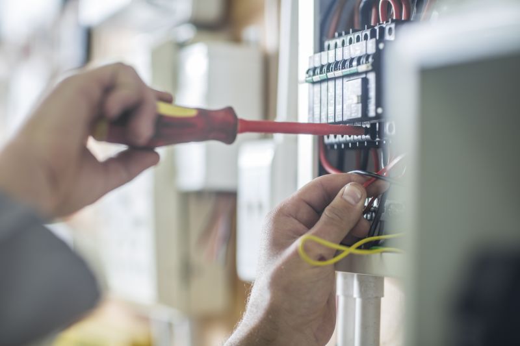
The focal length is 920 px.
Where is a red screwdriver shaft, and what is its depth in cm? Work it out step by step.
Location: (297, 128)
Opposite edges: (238, 126), (363, 131)
Apparent span = √((363 − 238)² + (131 − 126)²) = 125 px
True span ≈ 10.8 cm
Depth = focal length × true span / apparent span = 920 × 10.8 / 125 = 79.5 cm
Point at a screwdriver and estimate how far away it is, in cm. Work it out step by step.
Location: (209, 127)
Opposite edges: (94, 127), (361, 127)
Apparent span = 361 − 94 = 267 px
True span ≈ 21.4 cm
Depth = focal length × true span / apparent span = 920 × 21.4 / 267 = 73.7 cm
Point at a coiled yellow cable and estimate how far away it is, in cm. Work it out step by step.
Location: (346, 248)
Opposite edges: (298, 251), (402, 250)
Apparent span = √((402 − 298)² + (251 − 250)²) = 104 px
True span ≈ 8.5 cm
Depth = focal length × true span / apparent span = 920 × 8.5 / 104 = 75.2 cm
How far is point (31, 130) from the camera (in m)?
0.674
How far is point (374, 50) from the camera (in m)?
0.761
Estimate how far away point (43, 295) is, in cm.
61.6
